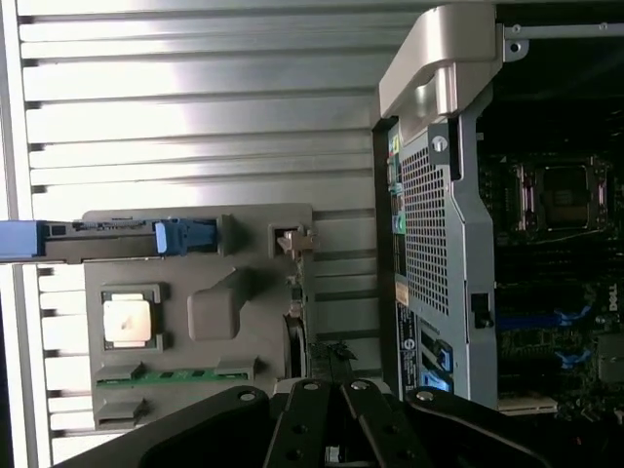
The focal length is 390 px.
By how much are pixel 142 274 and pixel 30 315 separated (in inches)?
4.74

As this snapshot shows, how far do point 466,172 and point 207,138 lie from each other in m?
0.248

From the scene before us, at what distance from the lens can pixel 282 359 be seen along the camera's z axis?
0.375 metres

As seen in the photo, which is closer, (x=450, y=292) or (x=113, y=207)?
(x=450, y=292)

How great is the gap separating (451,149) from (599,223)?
0.238 meters

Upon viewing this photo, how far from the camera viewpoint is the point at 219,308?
0.230 m

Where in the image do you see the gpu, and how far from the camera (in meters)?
[295, 318], 0.313 meters

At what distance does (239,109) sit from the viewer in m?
0.370

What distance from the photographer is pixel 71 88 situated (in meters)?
0.366

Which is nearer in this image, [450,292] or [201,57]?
[450,292]

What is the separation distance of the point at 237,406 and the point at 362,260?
0.965 ft

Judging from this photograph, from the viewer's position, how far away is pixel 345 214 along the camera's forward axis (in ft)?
1.239

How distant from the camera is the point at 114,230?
8.52 inches

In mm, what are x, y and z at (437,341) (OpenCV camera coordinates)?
(83, 68, 251)

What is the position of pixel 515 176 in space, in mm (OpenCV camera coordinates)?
(194, -58, 361)

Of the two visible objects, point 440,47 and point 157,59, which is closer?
point 440,47

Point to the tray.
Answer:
(199, 292)

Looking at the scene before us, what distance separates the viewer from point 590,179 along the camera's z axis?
360 mm

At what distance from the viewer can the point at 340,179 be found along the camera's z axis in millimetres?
376
